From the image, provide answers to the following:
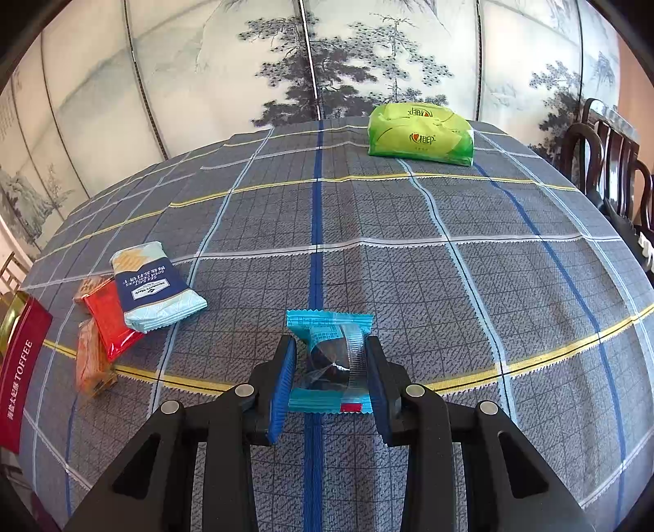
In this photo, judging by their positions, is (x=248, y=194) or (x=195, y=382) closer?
(x=195, y=382)

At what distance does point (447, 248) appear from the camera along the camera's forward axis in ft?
0.569

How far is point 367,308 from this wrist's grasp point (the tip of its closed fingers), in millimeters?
34

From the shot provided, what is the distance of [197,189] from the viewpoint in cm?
30.3

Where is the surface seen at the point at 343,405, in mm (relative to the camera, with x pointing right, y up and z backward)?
(7, -57, -102)

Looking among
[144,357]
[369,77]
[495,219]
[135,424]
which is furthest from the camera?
[369,77]

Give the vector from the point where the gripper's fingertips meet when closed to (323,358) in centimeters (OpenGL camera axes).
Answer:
(-0.3, 0.2, 2.6)

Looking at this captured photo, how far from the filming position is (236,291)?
0.170 metres

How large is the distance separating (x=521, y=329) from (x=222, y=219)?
27.2cm

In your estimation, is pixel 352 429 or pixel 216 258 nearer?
pixel 352 429

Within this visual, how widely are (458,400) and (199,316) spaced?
17.0 centimetres

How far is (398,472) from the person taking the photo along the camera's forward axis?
8.6 cm

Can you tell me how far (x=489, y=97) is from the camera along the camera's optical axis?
0.501 meters

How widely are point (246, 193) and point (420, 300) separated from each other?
220 millimetres

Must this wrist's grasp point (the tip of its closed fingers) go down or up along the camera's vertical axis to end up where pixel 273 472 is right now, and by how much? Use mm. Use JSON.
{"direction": "down", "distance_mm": 57}

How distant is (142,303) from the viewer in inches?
5.30

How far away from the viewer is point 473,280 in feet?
0.495

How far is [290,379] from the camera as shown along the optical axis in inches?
3.93

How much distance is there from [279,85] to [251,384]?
671 mm

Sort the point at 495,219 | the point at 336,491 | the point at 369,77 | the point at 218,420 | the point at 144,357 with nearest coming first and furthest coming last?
the point at 218,420 → the point at 336,491 → the point at 144,357 → the point at 495,219 → the point at 369,77

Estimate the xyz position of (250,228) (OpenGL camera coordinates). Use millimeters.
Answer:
(-70, 45, -219)

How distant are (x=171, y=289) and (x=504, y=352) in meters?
0.219

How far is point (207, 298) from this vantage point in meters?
0.169

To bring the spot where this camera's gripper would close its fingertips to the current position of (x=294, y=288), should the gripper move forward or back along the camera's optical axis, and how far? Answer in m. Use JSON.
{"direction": "forward", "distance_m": 0.037}

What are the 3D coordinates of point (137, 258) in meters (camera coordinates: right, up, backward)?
(-0.173, 0.018, -0.181)

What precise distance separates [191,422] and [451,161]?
1.105ft
